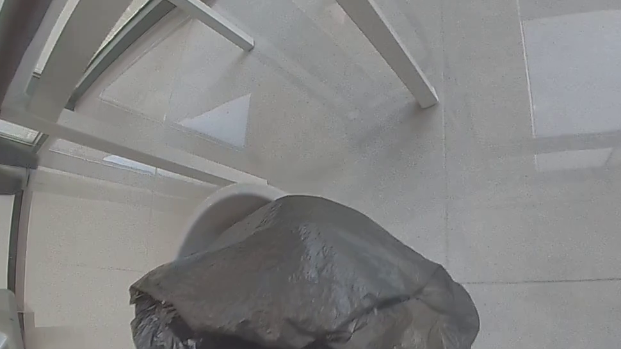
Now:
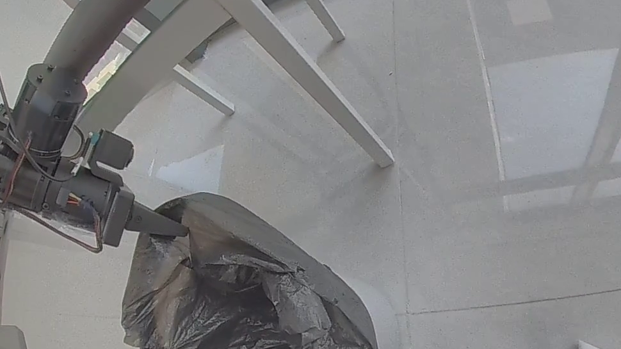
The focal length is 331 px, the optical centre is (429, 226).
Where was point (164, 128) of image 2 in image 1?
[180, 68]
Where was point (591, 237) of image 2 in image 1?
out of view
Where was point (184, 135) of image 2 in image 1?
[200, 75]
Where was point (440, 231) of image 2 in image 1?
[490, 187]
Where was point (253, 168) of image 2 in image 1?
[273, 109]
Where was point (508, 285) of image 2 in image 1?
[568, 257]
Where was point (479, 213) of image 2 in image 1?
[539, 168]
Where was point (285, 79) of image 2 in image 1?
[311, 10]
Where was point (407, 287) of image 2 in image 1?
[447, 251]
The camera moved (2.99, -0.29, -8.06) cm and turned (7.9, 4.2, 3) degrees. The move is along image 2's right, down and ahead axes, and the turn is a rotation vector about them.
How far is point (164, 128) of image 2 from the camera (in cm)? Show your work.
In image 1: (180, 68)
Lens distortion: too large to triangulate
Depth ~ 85.0 cm
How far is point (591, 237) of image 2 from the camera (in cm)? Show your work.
In image 1: out of view, so can't triangulate
Depth ~ 44.8 cm
